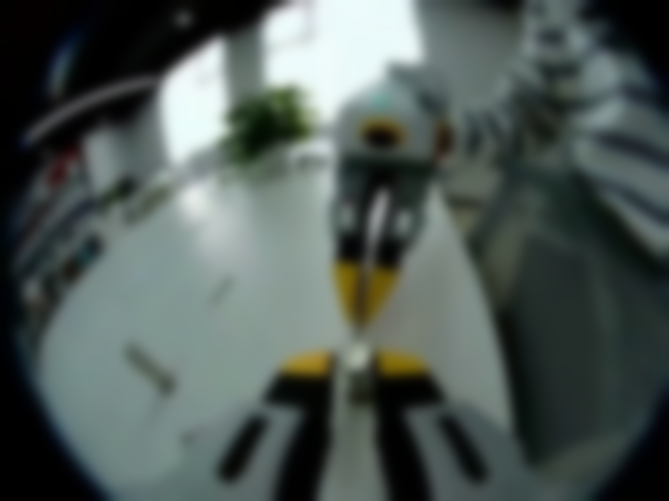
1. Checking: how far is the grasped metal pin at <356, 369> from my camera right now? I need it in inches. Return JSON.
{"result_in": 4.3}
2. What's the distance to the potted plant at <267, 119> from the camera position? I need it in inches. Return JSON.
{"result_in": 26.5}
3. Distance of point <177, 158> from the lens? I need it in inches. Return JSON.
{"result_in": 106.4}
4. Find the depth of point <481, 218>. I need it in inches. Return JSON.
{"result_in": 11.3}
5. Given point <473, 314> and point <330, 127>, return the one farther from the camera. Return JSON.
{"result": "point <330, 127>"}
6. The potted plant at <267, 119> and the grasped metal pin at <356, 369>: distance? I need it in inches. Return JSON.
{"result_in": 34.0}
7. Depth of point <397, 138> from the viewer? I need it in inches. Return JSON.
{"result_in": 5.0}
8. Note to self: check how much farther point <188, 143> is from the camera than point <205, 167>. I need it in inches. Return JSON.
{"result_in": 49.7}
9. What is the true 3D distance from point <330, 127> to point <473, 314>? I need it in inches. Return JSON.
{"result_in": 96.6}
